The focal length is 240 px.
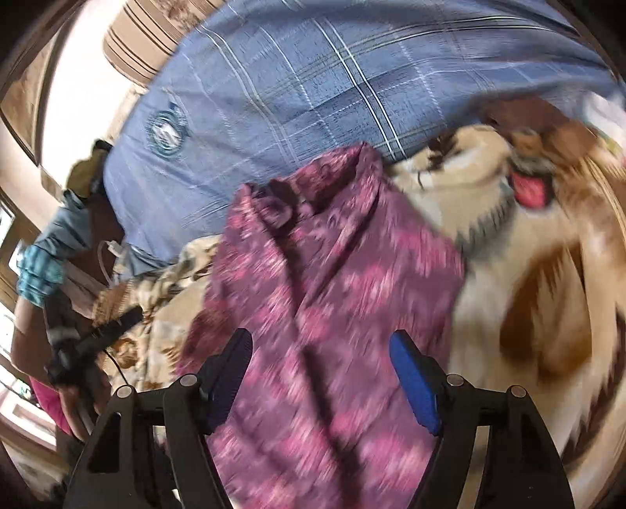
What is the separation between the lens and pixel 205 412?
2.44 inches

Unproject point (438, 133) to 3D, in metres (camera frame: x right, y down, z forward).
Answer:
(0.158, -0.173, 0.247)

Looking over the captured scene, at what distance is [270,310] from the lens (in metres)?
0.282

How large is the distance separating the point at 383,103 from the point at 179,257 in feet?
1.916

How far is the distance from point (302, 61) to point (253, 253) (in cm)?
30.7

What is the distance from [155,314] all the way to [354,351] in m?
0.493

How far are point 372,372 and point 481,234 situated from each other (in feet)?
0.592

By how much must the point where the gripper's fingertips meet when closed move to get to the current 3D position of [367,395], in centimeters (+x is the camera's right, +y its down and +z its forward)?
(4.4, 7.7, 6.1)

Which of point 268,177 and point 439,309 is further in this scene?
point 268,177

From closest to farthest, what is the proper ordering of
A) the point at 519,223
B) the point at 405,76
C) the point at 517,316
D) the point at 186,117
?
the point at 517,316
the point at 519,223
the point at 405,76
the point at 186,117

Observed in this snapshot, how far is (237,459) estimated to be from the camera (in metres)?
0.203

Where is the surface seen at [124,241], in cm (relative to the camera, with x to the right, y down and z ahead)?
(-73.5, -10.0, 70.4)

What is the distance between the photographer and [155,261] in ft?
2.183

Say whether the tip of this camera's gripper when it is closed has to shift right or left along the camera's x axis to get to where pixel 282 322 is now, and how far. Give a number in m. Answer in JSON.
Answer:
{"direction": "left", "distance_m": 0.038}

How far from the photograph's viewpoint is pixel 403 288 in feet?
0.705

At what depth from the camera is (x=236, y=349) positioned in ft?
0.306

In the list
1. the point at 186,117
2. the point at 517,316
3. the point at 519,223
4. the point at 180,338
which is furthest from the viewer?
the point at 180,338

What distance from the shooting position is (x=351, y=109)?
274mm

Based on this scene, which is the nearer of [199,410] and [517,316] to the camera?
[199,410]

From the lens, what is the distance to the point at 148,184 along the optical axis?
49.5cm

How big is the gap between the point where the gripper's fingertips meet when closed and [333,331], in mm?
111

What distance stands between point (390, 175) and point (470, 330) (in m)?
0.222

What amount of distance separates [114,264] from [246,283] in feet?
2.398

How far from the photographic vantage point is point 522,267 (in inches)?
6.38

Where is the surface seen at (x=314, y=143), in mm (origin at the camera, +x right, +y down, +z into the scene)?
(-2, -185, 324)

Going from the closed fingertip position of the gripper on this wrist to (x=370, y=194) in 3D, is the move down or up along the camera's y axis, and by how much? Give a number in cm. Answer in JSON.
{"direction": "up", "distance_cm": 12.6}

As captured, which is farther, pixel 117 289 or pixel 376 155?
pixel 117 289
